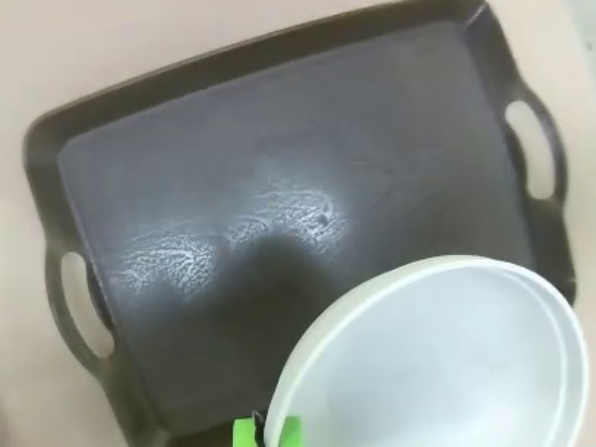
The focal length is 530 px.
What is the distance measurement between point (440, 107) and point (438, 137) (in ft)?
0.083

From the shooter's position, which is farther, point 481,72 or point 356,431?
point 481,72

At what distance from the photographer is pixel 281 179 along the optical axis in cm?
39.9

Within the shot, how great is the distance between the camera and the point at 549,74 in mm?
448

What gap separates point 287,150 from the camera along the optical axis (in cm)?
40.1

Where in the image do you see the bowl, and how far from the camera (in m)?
(445, 393), 0.161 m

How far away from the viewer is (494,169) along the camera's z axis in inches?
17.35

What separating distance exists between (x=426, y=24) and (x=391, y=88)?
7.1 centimetres

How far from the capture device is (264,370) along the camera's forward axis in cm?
40.0

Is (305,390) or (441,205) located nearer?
(305,390)

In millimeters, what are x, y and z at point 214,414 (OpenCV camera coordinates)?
(-64, 149, 393)

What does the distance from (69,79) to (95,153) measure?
0.061 m

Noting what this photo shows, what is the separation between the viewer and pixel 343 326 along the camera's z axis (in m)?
0.135

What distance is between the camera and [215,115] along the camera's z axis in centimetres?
39.1

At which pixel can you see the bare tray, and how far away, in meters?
(284, 202), 0.398 meters

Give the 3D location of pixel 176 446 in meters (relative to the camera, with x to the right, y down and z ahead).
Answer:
(-0.093, 0.174, 0.383)

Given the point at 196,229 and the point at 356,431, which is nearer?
the point at 356,431

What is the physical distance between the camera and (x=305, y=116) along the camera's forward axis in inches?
15.97

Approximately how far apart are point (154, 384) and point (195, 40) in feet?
0.876
